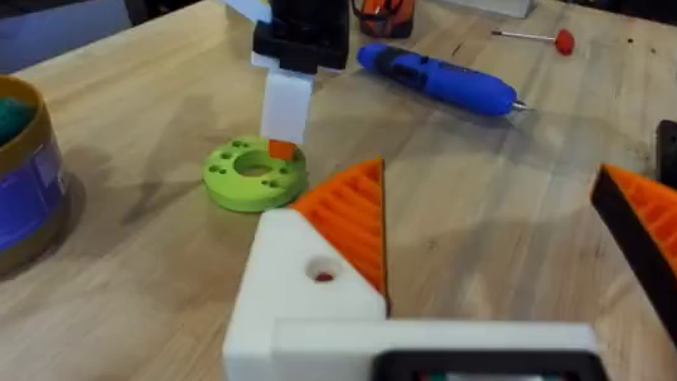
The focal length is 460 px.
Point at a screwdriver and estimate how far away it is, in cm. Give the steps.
Pixel: (468, 88)
Edges: (358, 52), (528, 109)
Size in pixels = √((528 − 358)² + (109 − 52)²) = 179 px
True size ≈ 22.1 cm
Depth = focal length × true size ÷ size in pixels = 460 × 22.1 ÷ 179 = 56.8 cm
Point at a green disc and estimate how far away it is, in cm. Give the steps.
Pixel: (255, 183)
Edges: (203, 174), (306, 174)
Size in pixels = 306 − 203 = 103 px
True size ≈ 8.7 cm
Depth = focal length × true size ÷ size in pixels = 460 × 8.7 ÷ 103 = 38.9 cm
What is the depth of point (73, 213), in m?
0.373
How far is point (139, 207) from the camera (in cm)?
38.4
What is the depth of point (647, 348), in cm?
31.5
